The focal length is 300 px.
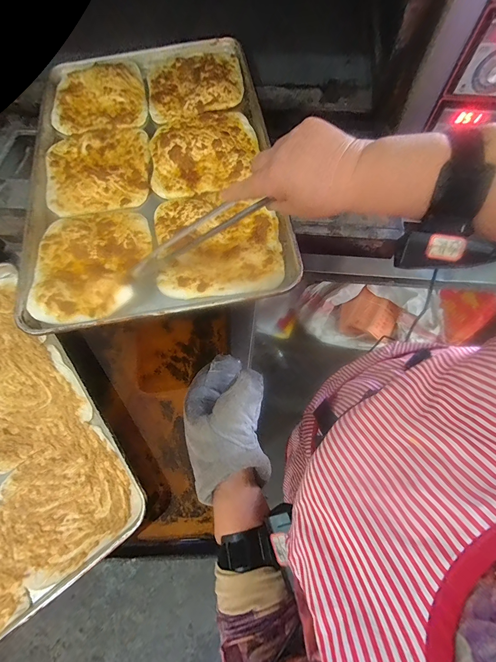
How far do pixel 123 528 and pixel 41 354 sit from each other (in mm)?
357

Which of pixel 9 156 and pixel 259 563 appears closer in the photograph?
pixel 259 563

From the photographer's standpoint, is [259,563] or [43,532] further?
[43,532]

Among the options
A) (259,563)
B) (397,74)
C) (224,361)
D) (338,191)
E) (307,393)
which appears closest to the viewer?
(338,191)

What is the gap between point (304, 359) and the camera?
4.284 feet

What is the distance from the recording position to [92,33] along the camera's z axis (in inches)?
25.64

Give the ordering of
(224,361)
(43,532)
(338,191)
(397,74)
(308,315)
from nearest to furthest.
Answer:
(338,191) → (224,361) → (43,532) → (397,74) → (308,315)

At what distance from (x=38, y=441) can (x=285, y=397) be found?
0.979m

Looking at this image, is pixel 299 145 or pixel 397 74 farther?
pixel 397 74

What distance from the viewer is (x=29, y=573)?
45.1cm

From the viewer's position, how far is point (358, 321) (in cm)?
110.7

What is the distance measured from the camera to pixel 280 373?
4.413 feet

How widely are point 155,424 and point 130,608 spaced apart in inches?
37.57

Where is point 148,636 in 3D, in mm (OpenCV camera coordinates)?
(-343, 1050, 1026)

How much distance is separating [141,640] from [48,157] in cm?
144.5

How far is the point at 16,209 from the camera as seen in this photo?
0.513 meters

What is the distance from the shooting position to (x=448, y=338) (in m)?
1.142

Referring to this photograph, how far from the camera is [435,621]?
145 millimetres

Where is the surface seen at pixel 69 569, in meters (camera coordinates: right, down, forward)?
(-0.271, 0.362, 0.453)

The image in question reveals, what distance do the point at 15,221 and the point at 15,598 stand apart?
1.972 feet

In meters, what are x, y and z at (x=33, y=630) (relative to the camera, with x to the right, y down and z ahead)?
(-0.746, 1.039, 1.037)

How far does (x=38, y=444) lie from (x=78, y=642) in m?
1.022

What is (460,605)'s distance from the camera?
0.469 feet
